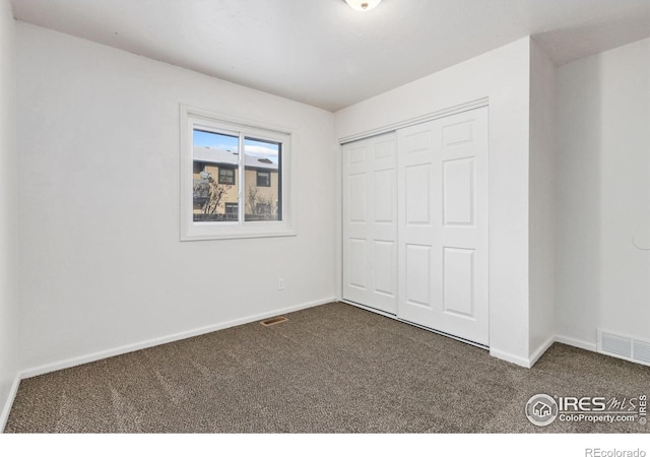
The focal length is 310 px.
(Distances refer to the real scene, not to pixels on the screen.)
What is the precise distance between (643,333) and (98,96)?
4.51 metres

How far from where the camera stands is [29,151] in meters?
2.12

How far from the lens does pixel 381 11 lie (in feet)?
6.54

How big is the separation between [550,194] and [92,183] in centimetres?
371

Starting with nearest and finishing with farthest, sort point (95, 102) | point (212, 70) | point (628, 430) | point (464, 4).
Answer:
point (628, 430), point (464, 4), point (95, 102), point (212, 70)

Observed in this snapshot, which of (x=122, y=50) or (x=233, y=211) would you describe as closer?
(x=122, y=50)

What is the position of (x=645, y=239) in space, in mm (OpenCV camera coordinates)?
(2422, 81, 2348)

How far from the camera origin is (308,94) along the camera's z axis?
3369mm

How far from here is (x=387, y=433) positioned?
155 centimetres

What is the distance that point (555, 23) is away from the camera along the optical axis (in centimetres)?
213

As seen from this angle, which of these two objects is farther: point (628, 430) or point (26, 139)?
point (26, 139)

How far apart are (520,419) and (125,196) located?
304 cm

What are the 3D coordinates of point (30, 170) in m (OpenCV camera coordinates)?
(-2.01, -0.40, 2.12)

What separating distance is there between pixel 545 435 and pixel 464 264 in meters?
1.42

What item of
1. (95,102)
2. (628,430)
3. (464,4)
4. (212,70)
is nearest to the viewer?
(628,430)

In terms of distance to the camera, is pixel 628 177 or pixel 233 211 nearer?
pixel 628 177

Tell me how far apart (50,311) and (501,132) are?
359 cm

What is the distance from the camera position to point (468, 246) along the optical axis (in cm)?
271

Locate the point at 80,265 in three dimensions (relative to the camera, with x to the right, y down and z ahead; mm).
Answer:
(-1817, 276, 2311)

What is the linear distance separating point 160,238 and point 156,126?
3.12 feet

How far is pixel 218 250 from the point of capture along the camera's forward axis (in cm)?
303

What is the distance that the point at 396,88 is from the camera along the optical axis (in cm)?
318

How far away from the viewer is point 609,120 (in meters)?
2.48
